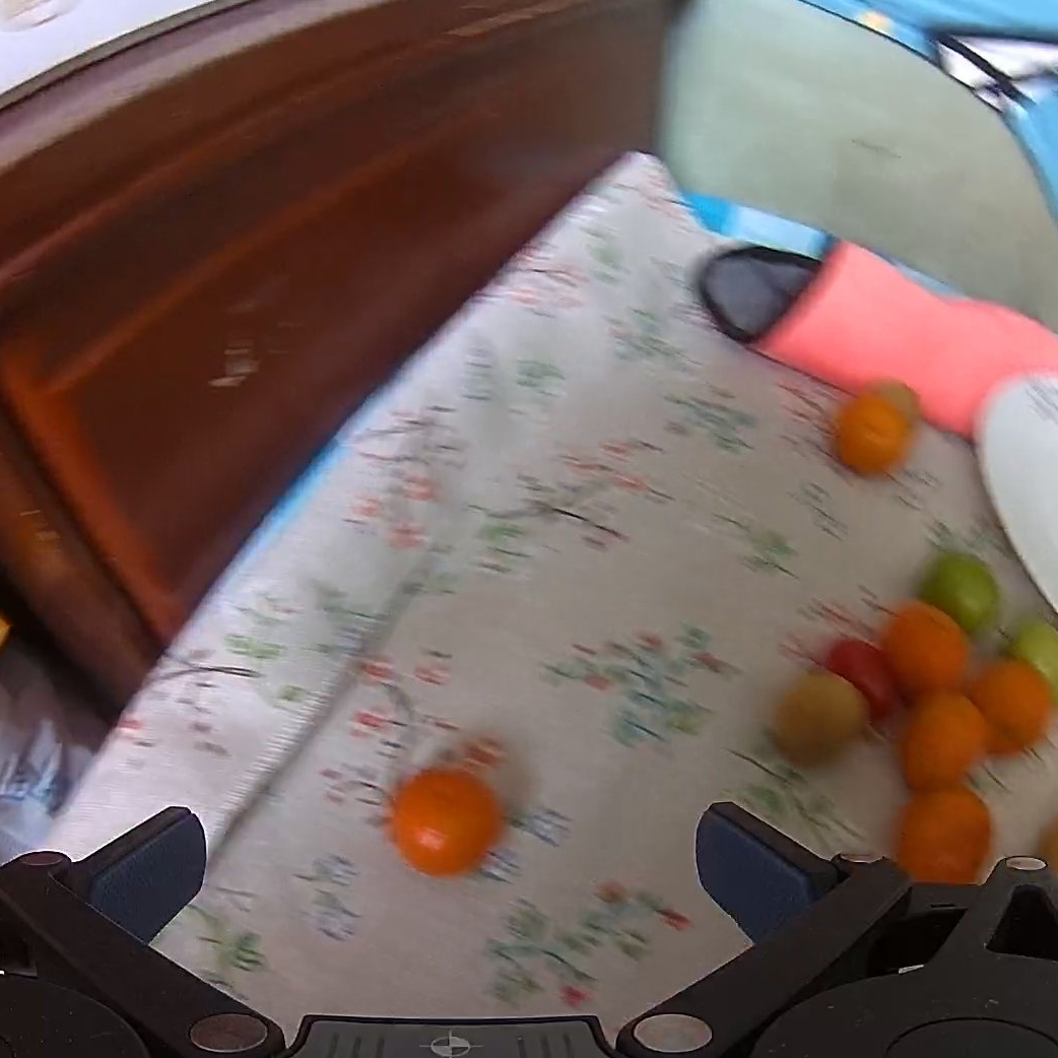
How far does the pink cloth seen at (866, 324) lie from the point of view of this shot? roughly 29.1 cm
How far does the tangerine seen at (449, 814) lie from the point of view of this shot? roughly 19.4 cm
How far does the floral cloth seen at (561, 567) lie from the point of view of this shot? roughly 26.1 cm
Edge to edge, how wide is the tangerine seen at (449, 814)? roughly 3.0 cm
